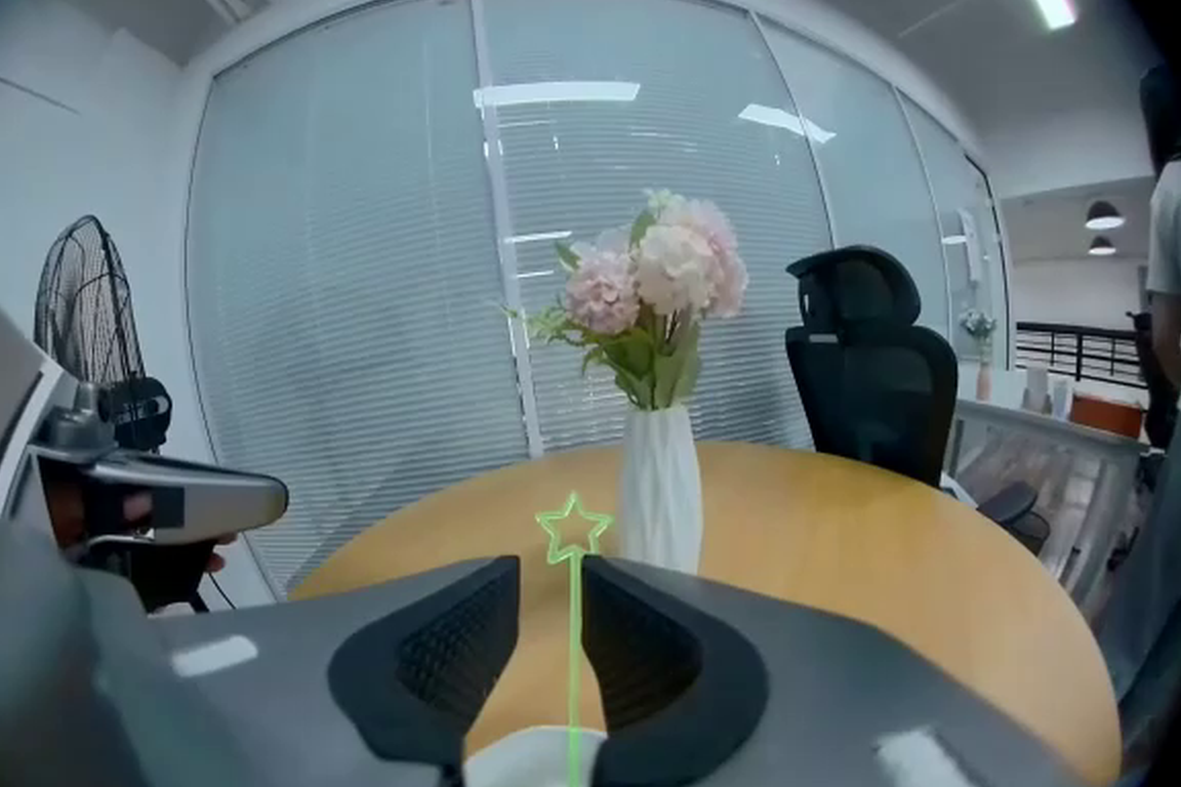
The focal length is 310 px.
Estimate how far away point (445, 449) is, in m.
0.81
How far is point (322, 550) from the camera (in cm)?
81.8
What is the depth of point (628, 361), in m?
0.20
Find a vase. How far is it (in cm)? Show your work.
Location: (661, 507)
Endpoints: (620, 489), (700, 489)
Apparent size = 700 − 620 = 80 px
Real size ≈ 6.1 cm
Depth = focal length × real size ÷ apparent size = 310 × 6.1 ÷ 80 = 23.6 cm
